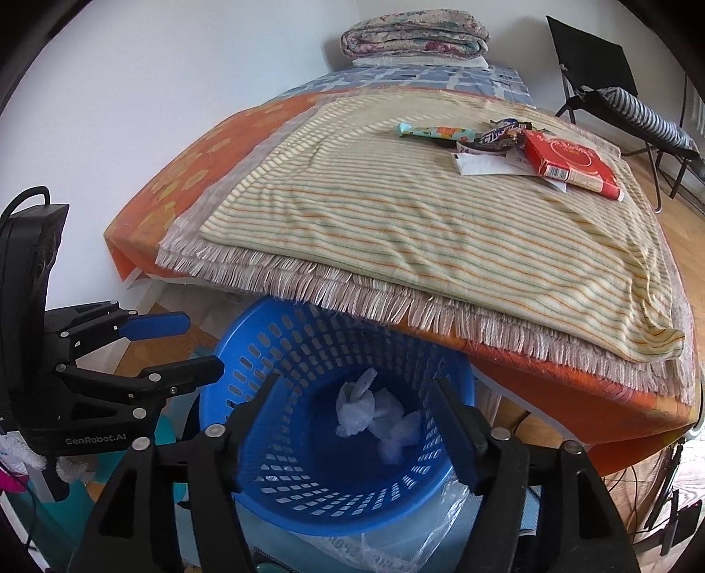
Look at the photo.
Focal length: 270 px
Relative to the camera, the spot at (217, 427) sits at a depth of 75 millimeters.
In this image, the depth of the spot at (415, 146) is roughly 288 millimeters.
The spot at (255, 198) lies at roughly 285 millimeters from the camera.
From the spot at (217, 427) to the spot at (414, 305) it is 144 millimeters.
